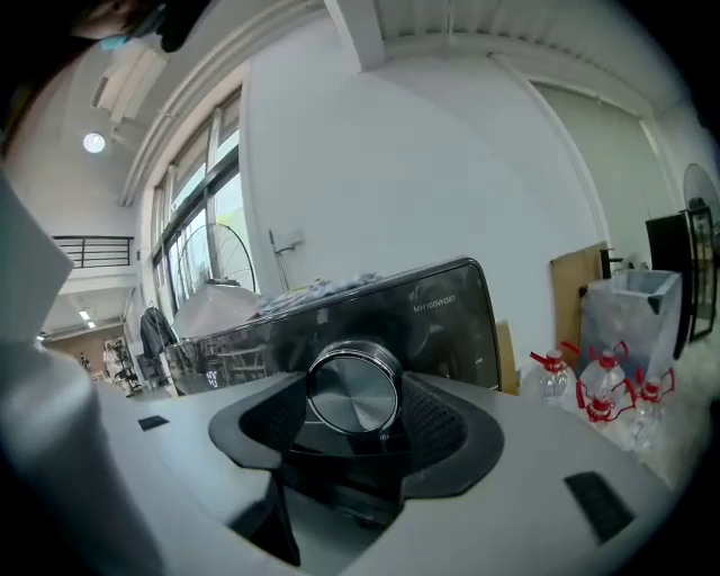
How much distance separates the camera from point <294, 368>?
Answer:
Depth: 0.121 meters.
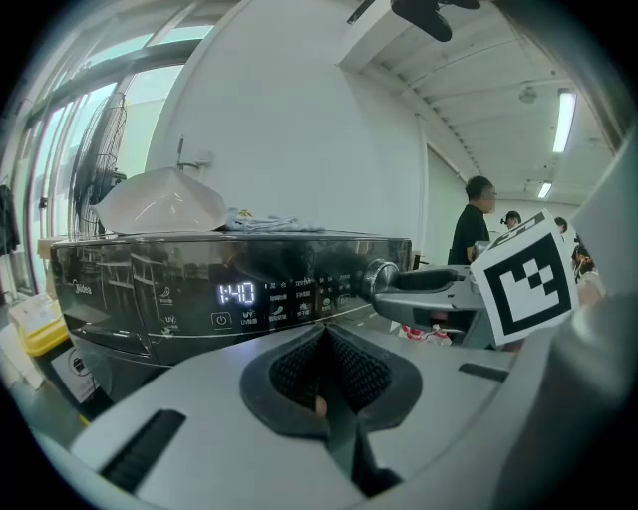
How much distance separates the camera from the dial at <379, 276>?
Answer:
Depth: 0.183 meters.
